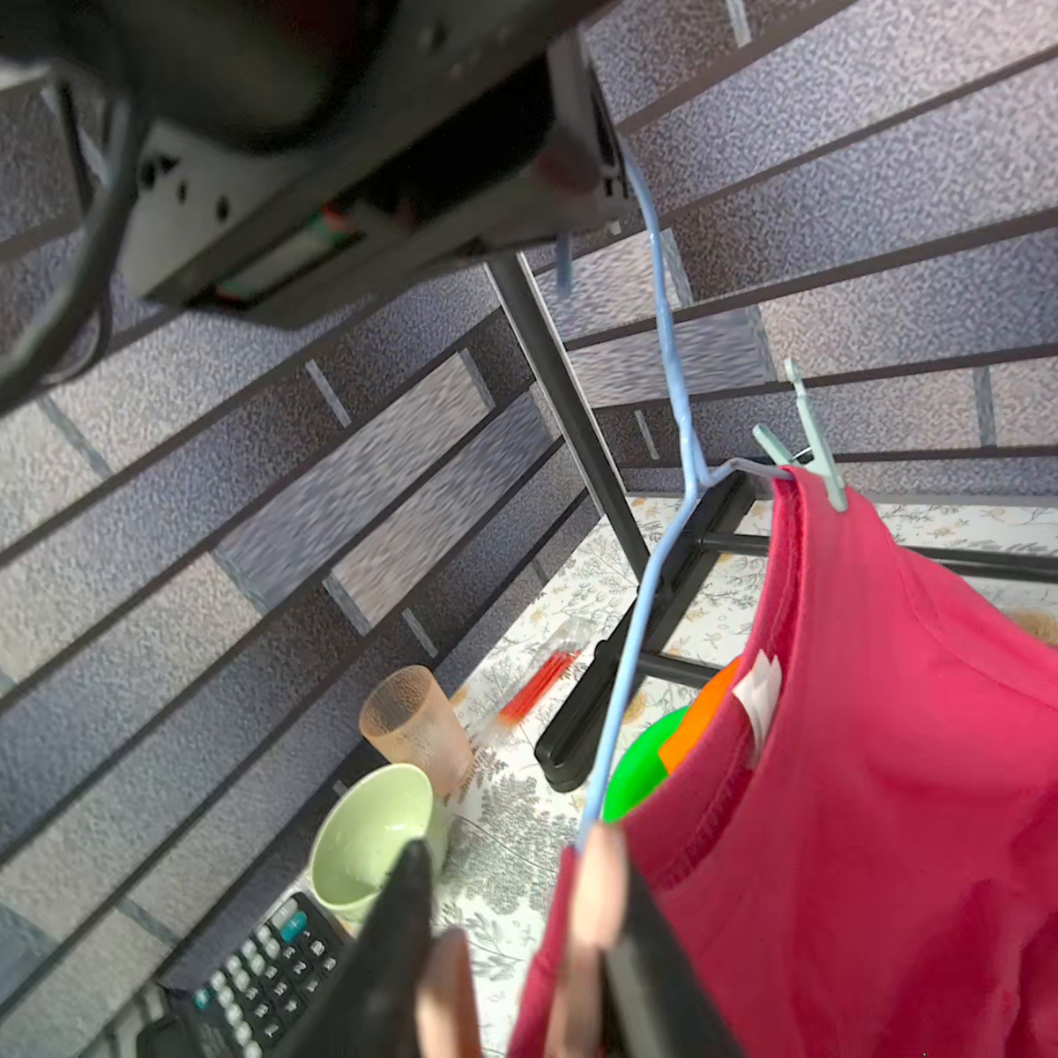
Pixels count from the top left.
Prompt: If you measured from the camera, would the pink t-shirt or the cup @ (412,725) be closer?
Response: The pink t-shirt

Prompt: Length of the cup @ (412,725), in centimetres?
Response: 11 cm

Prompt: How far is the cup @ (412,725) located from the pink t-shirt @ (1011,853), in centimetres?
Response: 39 cm

